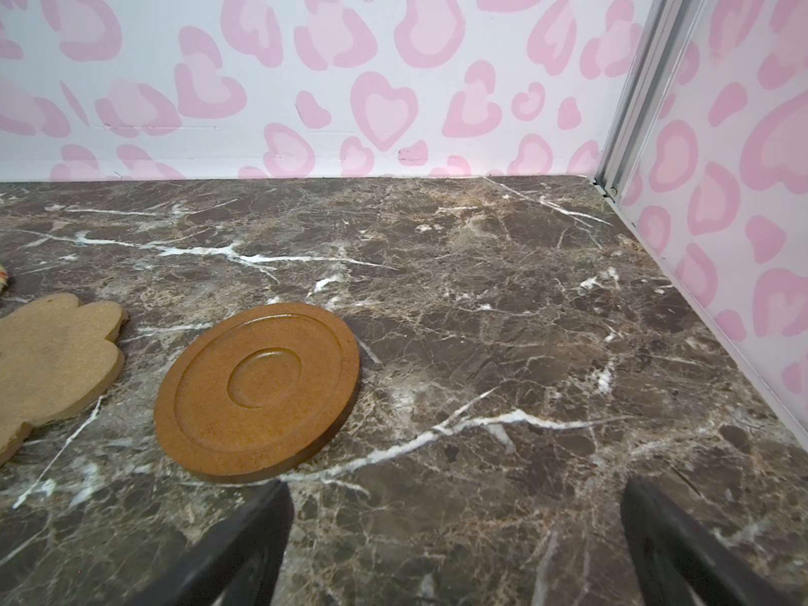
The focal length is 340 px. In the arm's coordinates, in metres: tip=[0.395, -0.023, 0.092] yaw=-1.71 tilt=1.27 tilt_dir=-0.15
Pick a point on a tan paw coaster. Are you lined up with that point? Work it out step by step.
Tan paw coaster: pixel (62, 377)
Going straight down, the gripper lands at: (444, 566)
Gap right in the image: about -0.223 m
Gap up in the image: about 0.082 m
Image right, in the arm's axes = (cos(yaw), sin(yaw)) = (cos(-1.71), sin(-1.71)) = (-0.139, -0.990)
Image up, in the arm's axes = (-sin(yaw), cos(yaw)) = (0.990, -0.139)
Move = gap right * image right + gap up * image up = -0.223 * (-0.139, -0.990) + 0.082 * (0.990, -0.139) = (0.112, 0.209) m
Goal = tip + move = (0.395, -0.023) + (0.112, 0.209) = (0.507, 0.186) m
Distance to move = sqrt(0.112^2 + 0.209^2) = 0.237 m
Lined up (within 0.02 m)? 0.237 >= 0.02, so no
